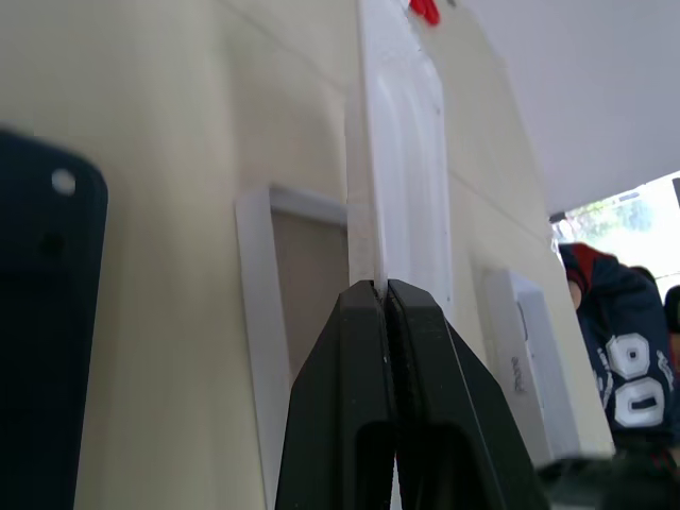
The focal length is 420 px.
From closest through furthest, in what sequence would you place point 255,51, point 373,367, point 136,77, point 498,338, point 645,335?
1. point 373,367
2. point 136,77
3. point 255,51
4. point 498,338
5. point 645,335

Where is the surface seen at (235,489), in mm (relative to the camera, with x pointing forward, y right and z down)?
(141, -36, 79)

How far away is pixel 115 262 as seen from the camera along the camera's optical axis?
5.21 inches

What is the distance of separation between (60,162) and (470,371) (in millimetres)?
123

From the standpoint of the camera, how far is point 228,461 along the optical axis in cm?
14.3

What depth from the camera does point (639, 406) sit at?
0.97 meters

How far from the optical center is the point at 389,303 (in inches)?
3.31

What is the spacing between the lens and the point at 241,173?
188mm

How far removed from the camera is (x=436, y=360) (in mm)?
66

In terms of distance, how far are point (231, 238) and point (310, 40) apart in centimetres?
16.7

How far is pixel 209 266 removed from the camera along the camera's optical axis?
16.1 centimetres

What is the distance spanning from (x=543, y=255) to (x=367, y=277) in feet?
2.12

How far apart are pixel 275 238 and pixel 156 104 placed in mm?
72

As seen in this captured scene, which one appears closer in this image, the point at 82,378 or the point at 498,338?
the point at 82,378

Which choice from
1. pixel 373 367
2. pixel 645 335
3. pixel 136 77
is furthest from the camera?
pixel 645 335

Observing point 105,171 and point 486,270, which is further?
point 486,270

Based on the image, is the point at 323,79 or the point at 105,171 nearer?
the point at 105,171

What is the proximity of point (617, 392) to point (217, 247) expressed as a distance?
1125mm

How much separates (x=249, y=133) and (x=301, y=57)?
0.284 ft

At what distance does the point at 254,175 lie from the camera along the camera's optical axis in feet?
0.63

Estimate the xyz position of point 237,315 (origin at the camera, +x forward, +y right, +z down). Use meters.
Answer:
(0.163, -0.040, 0.023)

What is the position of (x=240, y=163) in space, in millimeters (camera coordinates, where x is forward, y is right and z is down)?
(189, -45, -42)

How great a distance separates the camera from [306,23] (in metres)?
0.27
